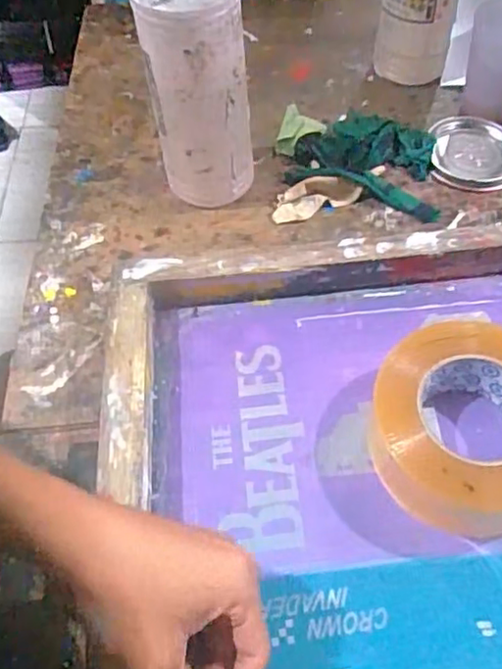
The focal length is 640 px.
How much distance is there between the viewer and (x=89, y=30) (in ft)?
2.667

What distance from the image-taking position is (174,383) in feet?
1.654

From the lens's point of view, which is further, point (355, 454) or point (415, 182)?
point (415, 182)

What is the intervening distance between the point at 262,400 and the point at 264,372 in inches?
0.89

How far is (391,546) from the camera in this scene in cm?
42.8

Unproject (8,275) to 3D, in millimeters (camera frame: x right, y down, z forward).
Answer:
(-494, -124, 1349)

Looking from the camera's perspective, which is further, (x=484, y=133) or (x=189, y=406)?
(x=484, y=133)

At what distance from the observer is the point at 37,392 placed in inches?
20.01

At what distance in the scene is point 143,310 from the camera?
1.624 feet

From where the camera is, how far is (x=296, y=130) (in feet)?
2.105

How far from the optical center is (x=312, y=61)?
2.359ft

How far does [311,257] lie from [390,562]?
231 millimetres

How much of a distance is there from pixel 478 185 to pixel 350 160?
4.98 inches

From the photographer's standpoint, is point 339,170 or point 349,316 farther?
point 339,170

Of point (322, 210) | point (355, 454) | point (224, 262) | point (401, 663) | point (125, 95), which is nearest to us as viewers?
point (401, 663)

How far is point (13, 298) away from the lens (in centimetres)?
132.1

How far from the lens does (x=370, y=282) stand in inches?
21.09

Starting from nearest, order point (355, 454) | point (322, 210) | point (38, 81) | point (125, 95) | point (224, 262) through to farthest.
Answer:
point (355, 454) < point (224, 262) < point (322, 210) < point (125, 95) < point (38, 81)

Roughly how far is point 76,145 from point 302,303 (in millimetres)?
302

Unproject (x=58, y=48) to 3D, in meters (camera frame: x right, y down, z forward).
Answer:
(-0.492, -0.734, 1.617)

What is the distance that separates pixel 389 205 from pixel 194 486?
0.309m

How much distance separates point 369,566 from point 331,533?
0.031 metres

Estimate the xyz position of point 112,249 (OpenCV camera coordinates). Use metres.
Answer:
(-0.124, -0.078, 0.584)
